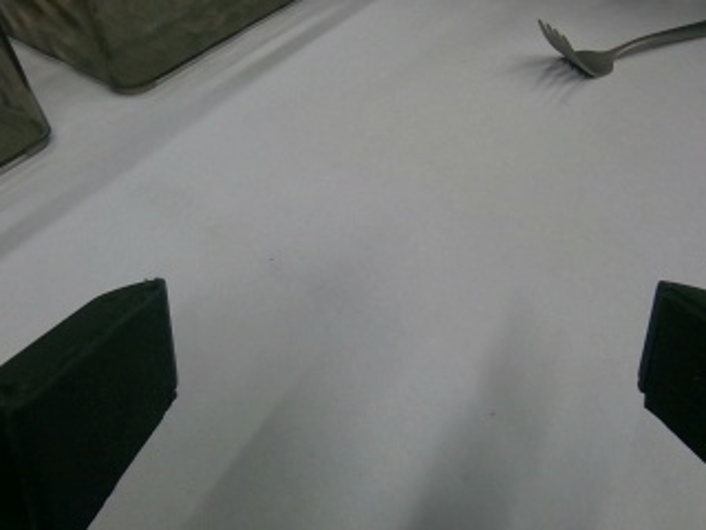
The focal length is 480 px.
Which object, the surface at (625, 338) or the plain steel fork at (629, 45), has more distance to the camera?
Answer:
Farther: the plain steel fork at (629, 45)
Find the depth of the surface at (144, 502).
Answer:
Around 11.2cm.
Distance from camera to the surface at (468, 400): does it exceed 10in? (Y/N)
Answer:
N.
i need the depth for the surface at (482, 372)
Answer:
It's 13.9cm away.
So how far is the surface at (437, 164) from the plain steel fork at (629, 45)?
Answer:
Best guess: 16.5cm.
